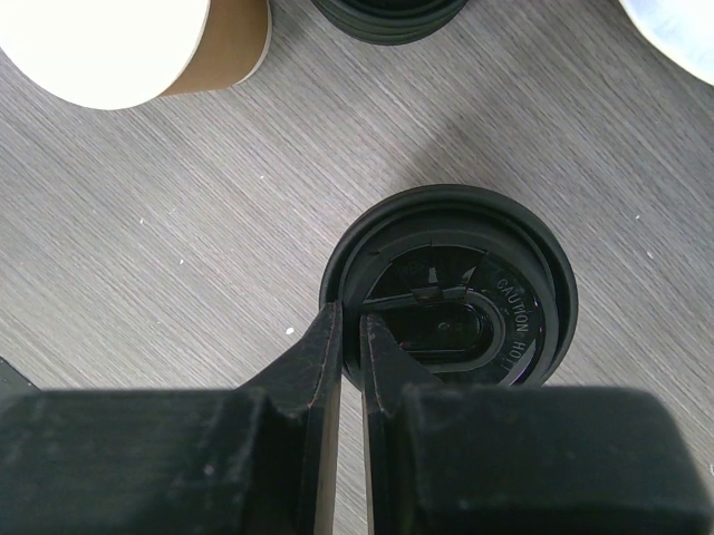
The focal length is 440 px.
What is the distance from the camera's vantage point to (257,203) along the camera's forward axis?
25.2 centimetres

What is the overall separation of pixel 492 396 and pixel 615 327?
24.5 cm

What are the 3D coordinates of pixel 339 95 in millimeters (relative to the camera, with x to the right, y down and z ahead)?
(-10, -89, 225)

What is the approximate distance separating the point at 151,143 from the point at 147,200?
34 millimetres

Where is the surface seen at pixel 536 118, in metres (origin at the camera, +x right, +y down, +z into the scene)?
(0.087, -0.073, 0.213)

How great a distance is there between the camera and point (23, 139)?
26.4cm

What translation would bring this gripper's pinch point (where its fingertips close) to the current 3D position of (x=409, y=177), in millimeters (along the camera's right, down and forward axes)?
(30, -66, 84)

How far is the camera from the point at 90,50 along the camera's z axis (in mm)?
147

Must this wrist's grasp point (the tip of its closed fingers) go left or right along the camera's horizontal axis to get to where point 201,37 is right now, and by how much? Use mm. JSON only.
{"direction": "left", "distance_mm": 49}

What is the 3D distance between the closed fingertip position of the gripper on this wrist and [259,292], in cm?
13.5

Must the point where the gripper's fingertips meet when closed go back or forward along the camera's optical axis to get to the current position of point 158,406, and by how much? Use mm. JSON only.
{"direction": "back", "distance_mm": 116}

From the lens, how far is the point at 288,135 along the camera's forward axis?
0.776ft

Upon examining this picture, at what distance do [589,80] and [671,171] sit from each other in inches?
2.36

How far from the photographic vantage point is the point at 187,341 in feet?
0.958

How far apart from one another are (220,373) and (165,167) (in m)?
0.139

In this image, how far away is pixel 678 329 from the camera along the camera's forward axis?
234 mm

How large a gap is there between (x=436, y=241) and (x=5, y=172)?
0.290m

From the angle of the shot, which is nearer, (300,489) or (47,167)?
(300,489)

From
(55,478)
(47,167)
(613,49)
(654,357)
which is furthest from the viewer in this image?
(47,167)

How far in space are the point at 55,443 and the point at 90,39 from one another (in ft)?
0.527

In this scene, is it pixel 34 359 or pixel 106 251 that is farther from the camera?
pixel 34 359

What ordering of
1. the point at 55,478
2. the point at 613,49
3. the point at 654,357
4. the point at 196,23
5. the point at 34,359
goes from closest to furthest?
the point at 55,478
the point at 196,23
the point at 613,49
the point at 654,357
the point at 34,359

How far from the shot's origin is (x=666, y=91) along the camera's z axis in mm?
200

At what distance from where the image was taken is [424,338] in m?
0.144

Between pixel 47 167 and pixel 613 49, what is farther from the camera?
pixel 47 167

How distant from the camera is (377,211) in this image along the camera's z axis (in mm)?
143

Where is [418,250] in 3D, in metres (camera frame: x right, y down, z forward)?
(0.018, -0.005, 0.135)
